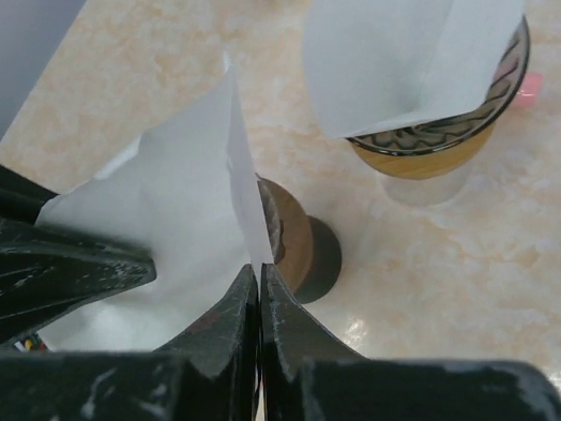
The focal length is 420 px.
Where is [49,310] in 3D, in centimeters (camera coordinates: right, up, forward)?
(-7.7, -3.3, 13.7)

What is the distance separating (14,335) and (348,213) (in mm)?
331

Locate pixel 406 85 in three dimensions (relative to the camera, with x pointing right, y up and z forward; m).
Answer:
(0.081, 0.081, 0.272)

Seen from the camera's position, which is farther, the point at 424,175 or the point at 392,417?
the point at 424,175

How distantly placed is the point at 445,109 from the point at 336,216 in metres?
0.25

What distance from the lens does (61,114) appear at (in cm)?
59.7

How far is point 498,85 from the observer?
207 mm

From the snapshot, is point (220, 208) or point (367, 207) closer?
point (220, 208)

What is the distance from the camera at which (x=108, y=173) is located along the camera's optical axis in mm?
134

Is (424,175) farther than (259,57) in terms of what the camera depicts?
No

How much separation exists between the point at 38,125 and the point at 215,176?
23.08 inches

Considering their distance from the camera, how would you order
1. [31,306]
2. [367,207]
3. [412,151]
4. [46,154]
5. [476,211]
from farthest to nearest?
[46,154] > [367,207] > [476,211] > [412,151] > [31,306]

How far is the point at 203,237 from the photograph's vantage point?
0.15m

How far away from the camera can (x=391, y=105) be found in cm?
27.1

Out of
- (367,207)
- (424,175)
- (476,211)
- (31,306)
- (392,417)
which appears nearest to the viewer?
(392,417)

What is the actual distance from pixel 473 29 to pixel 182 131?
156 millimetres

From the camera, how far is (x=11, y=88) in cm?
66.0

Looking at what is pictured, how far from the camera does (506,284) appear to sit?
0.36 m

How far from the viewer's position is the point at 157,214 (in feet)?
0.47

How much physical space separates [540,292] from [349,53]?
0.27 meters

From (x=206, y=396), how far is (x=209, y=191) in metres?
0.11

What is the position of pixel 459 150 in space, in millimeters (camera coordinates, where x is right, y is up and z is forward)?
(108, 36, 255)

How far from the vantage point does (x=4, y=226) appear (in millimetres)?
113
